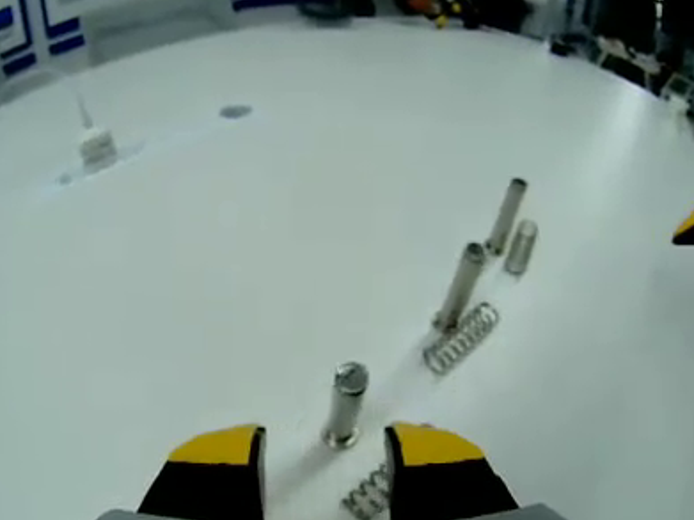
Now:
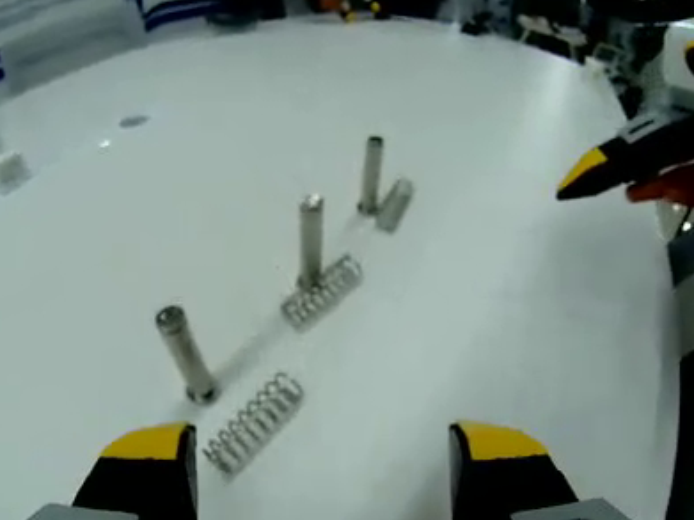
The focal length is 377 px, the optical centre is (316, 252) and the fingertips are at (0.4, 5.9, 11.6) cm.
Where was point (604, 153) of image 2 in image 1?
out of view
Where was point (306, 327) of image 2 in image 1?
[444, 374]
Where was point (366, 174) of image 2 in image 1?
[502, 215]
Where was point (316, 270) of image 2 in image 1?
[457, 314]
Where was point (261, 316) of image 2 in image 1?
[399, 358]
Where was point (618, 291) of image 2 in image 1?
out of view
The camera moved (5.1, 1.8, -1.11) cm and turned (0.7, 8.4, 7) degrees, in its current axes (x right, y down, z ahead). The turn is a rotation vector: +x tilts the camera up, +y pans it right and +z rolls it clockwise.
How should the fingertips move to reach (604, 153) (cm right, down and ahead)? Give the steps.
In image 1: out of view, so can't triangulate
Estimated depth ≈ 19.4 cm
Right of the camera ≈ 19.5 cm
Down from the camera ≈ -6.7 cm
From the fingertips = (right, down, depth) - fingertips = (19.5, -6.7, 19.4) - (0.4, 5.9, 11.6) = (19.1, -12.6, 7.8) cm
If I closed now, would that point be between the fingertips? no
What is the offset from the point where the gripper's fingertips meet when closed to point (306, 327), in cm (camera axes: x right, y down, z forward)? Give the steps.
In image 1: (444, 374)
Lens distortion: too large to triangulate
Estimated depth ≈ 19.7 cm
Right of the camera = (x - centre x) × depth / focal length = (306 - 316) × 19.7 / 377 = -0.5 cm
Down from the camera = (y - centre y) × depth / focal length = (327 - 252) × 19.7 / 377 = 3.9 cm
From the fingertips = (right, down, depth) - fingertips = (-0.5, 3.9, 19.7) - (0.4, 5.9, 11.6) = (-0.9, -2.0, 8.1) cm
If I closed now, would that point be between the fingertips? no
